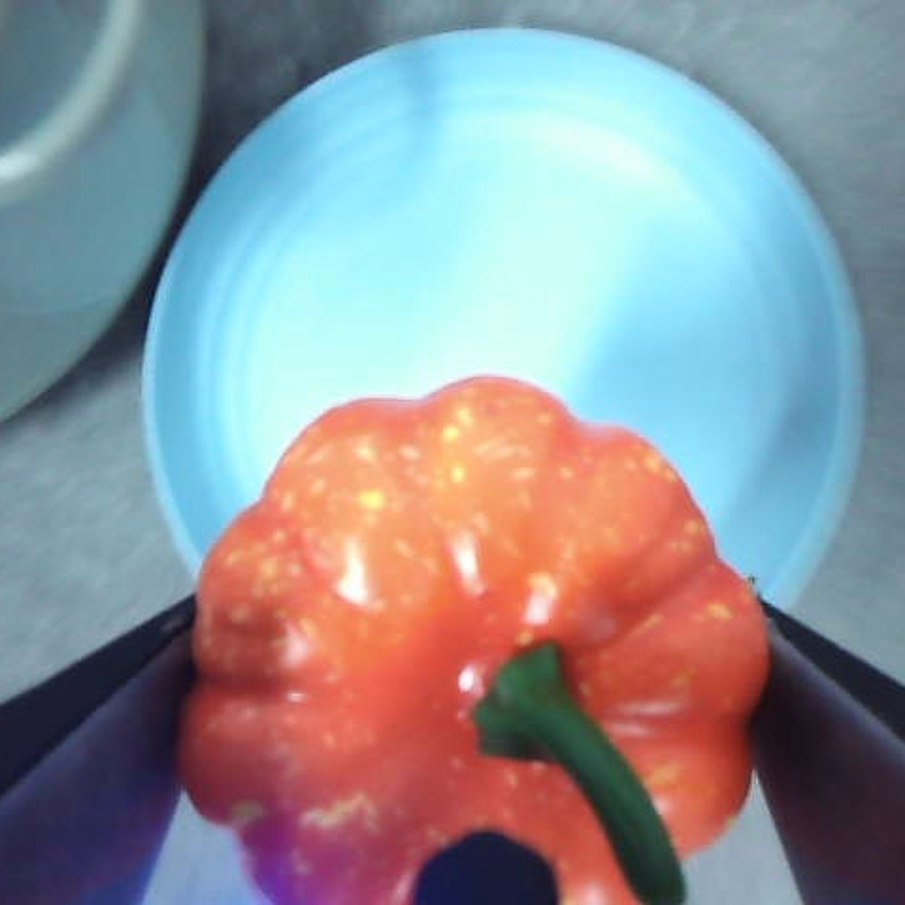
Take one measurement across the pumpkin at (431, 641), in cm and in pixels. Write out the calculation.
Actual size ≈ 6.9 cm
Edge pixels: (195, 641), (766, 641)
Size in pixels = 766 - 195 = 571 px
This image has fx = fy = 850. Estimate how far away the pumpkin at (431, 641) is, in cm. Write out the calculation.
Depth = focal length * actual size / size in pixels = 850 * 6.9 / 571 = 10.3 cm
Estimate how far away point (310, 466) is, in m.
0.101
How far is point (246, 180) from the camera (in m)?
0.254
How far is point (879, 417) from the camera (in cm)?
25.7
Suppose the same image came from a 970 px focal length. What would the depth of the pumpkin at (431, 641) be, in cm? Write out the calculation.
Depth = focal length * actual size / size in pixels = 970 * 6.9 / 571 = 11.7 cm
